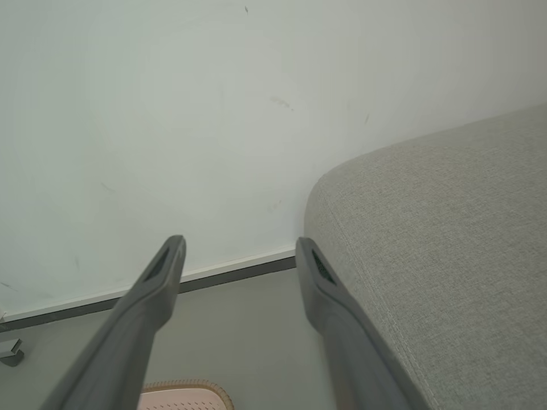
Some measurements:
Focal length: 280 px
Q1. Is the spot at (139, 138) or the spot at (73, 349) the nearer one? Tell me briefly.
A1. It looks like the spot at (139, 138) is nearer.

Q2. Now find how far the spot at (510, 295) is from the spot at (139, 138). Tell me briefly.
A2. About 57.3 cm, straight-line.

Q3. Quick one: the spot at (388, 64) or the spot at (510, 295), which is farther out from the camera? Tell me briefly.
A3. The spot at (388, 64), by depth.

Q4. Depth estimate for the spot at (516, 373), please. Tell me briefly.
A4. About 17.5 cm.

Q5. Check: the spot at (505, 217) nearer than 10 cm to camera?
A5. no

